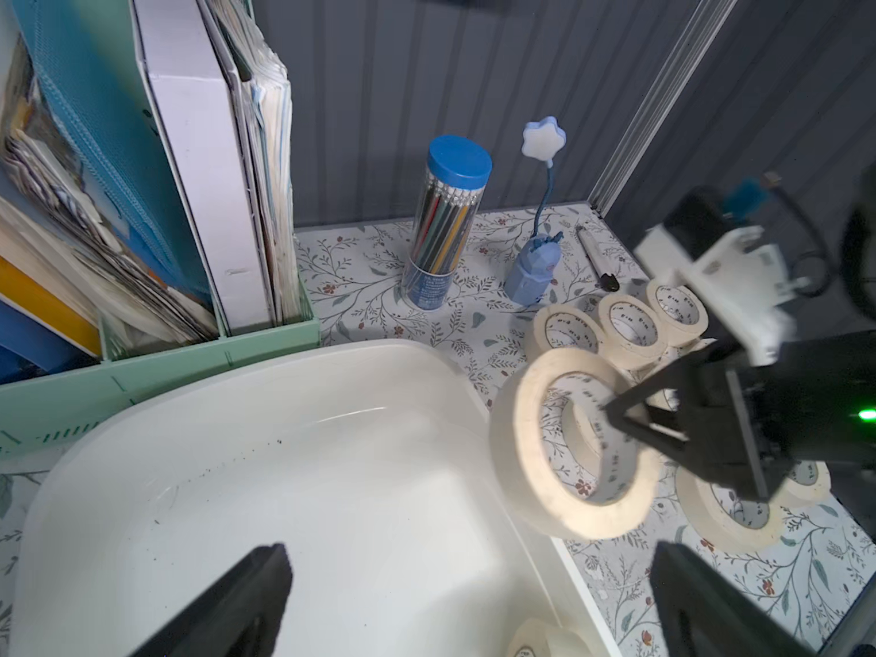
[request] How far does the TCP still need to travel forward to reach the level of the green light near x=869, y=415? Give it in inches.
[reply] 3.1 in
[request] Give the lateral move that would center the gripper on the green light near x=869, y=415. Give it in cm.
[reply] right 18.1 cm
